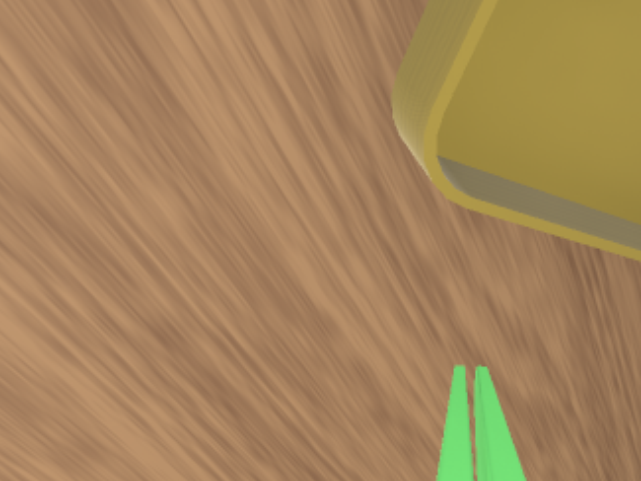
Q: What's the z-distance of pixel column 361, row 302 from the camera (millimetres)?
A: The camera is 162 mm from pixel column 361, row 302.
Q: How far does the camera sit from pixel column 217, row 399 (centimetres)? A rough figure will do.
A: 17 cm, roughly.
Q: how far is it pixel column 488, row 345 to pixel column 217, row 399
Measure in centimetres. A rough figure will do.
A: ~7 cm
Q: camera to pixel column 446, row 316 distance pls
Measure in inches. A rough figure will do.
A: Roughly 7 in from the viewpoint.
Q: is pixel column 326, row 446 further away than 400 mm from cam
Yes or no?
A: No.
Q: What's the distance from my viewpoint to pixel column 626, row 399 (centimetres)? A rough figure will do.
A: It's 20 cm away.
